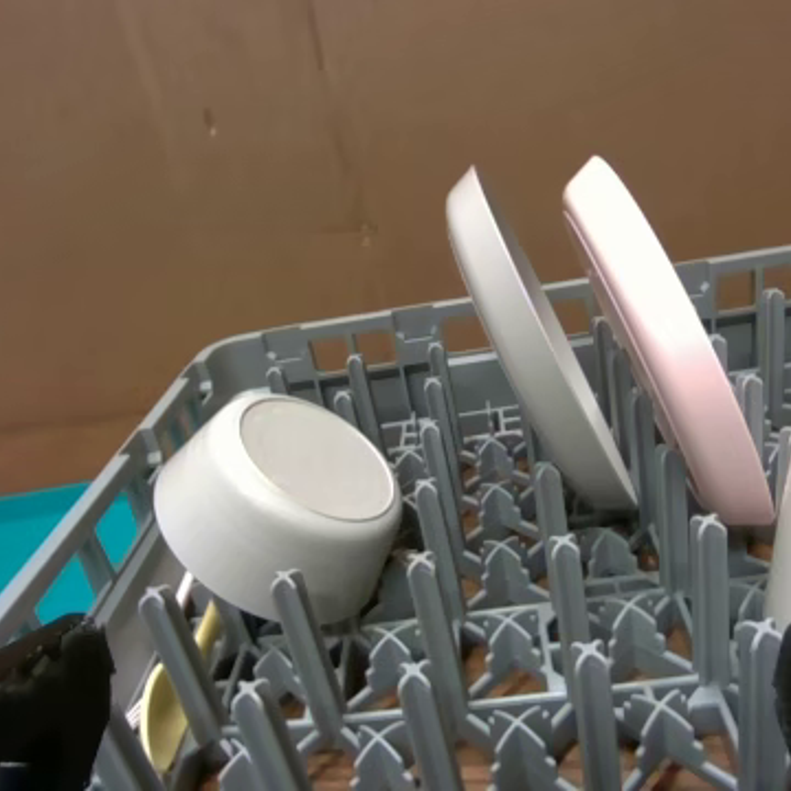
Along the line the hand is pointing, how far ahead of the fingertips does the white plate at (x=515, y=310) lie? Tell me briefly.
Close to 0.192 m.
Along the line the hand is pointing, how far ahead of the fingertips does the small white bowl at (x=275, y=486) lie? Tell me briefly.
Close to 0.182 m.
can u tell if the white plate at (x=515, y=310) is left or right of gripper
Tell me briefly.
right
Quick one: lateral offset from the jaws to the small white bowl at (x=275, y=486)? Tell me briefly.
Estimate: 0.070 m left.
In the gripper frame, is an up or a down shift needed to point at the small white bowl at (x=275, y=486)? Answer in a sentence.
Go down.
